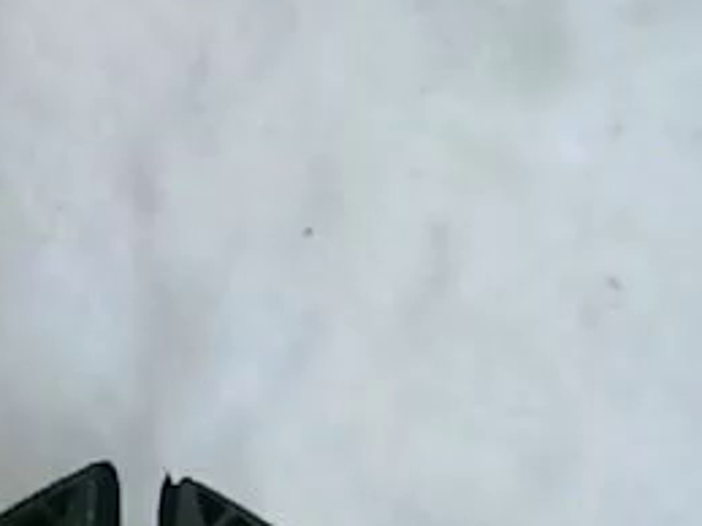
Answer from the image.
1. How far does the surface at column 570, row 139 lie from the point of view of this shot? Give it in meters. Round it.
Estimated at 0.16 meters.
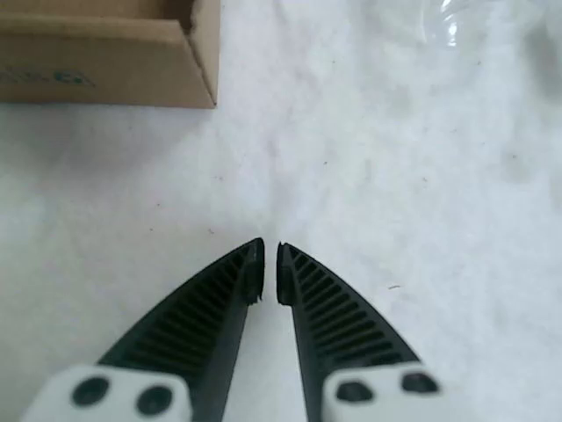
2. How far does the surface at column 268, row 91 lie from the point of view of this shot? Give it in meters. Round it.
Estimated at 0.15 meters.
